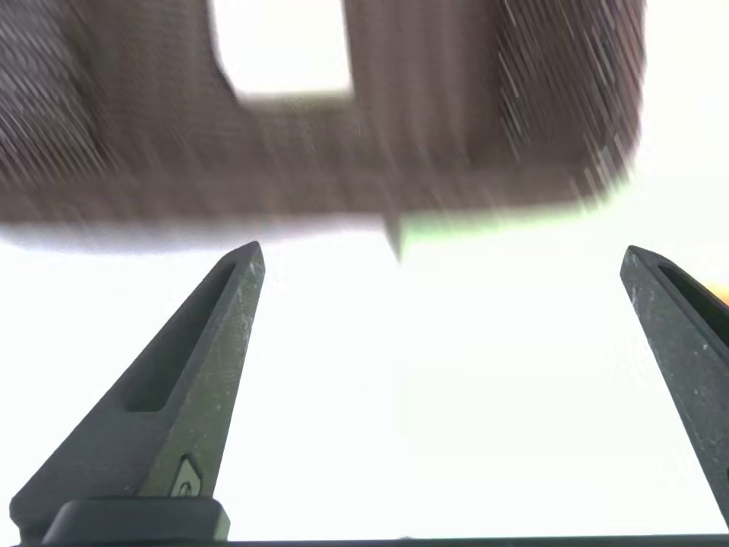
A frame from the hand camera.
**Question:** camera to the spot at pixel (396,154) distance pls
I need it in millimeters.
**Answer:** Depth: 289 mm.

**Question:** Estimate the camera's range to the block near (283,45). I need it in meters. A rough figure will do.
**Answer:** I'd say 0.29 m.

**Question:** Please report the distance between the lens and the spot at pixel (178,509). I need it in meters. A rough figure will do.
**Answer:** Roughly 0.06 m.

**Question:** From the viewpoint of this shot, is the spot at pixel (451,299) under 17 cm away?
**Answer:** No.

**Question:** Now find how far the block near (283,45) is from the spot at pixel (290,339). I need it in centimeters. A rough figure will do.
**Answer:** About 17 cm.

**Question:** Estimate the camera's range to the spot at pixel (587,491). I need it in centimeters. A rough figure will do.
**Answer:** 29 cm from the camera.

